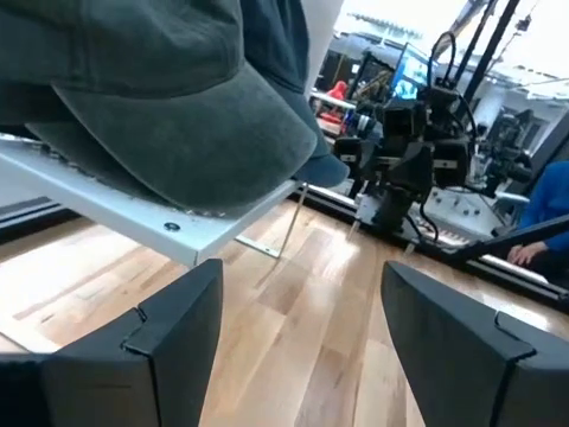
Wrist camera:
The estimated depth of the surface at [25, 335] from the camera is 0.287 meters.
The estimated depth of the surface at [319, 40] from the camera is 0.615 meters.
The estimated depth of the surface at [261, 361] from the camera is 0.351 meters.
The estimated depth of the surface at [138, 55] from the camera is 0.222 meters.
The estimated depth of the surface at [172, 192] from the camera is 0.235 meters.
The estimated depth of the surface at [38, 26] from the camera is 0.201 meters.
